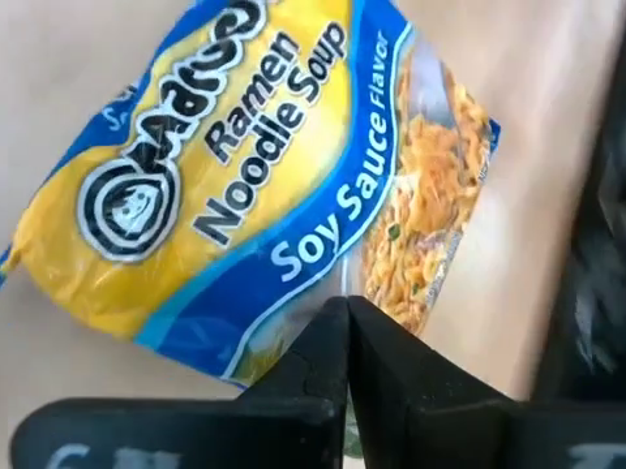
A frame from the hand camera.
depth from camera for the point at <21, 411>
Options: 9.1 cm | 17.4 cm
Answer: 9.1 cm
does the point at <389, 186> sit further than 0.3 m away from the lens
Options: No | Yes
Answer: No
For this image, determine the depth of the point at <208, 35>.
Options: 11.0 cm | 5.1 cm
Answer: 11.0 cm
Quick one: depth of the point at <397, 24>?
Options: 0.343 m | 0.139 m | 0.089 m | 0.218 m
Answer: 0.139 m
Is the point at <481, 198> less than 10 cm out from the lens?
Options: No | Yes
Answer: No
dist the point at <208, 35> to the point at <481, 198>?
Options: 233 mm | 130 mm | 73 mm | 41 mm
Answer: 130 mm
